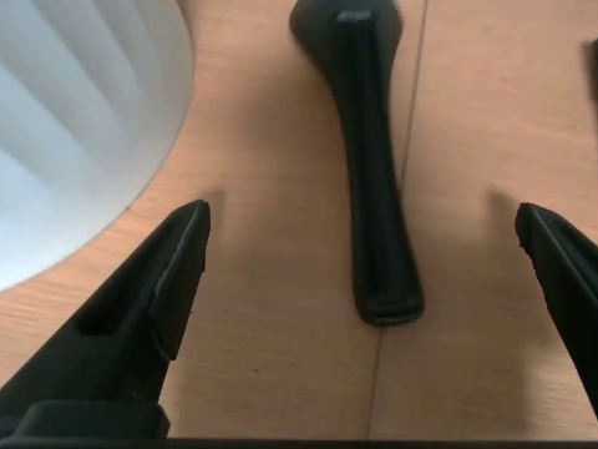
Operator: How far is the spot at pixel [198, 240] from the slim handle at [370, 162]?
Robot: around 6.6 cm
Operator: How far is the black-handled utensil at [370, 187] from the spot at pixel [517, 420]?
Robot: around 8.7 cm
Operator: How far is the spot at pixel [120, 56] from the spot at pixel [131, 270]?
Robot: around 6.5 cm
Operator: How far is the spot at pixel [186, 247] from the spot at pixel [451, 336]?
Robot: around 8.6 cm
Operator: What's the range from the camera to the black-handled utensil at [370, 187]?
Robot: around 14.2 cm
